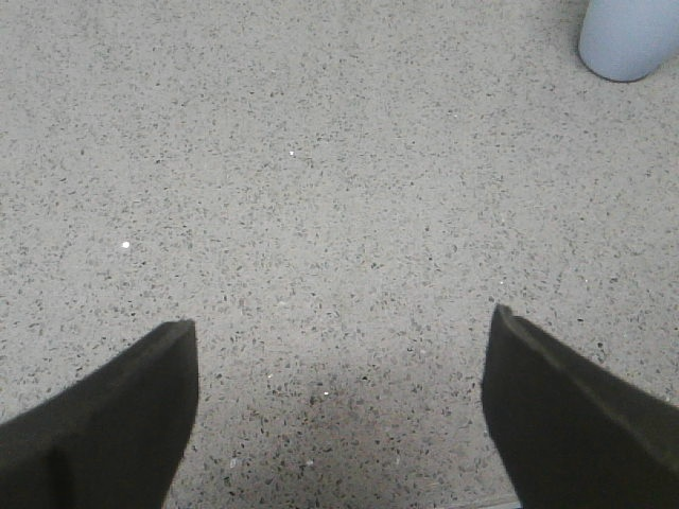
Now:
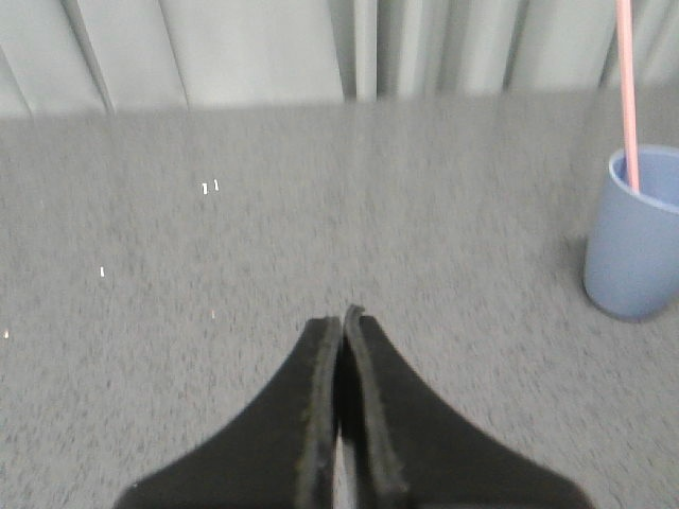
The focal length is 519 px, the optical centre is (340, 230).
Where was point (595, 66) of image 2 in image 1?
out of view
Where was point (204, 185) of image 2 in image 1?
out of view
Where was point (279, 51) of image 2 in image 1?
out of view
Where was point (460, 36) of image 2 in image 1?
out of view
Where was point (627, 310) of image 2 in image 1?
[617, 69]
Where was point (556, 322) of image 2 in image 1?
[542, 85]
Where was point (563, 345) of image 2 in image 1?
[545, 107]
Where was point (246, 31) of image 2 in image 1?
out of view
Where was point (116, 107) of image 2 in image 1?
out of view
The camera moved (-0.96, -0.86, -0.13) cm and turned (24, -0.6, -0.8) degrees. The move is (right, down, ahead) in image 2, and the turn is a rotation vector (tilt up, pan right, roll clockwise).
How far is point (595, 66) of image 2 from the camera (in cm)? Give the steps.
Same point in image 1: out of view, so can't triangulate
Estimated depth ≈ 69.2 cm
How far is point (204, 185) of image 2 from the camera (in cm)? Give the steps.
Same point in image 1: out of view, so can't triangulate
Estimated depth ≈ 51.8 cm
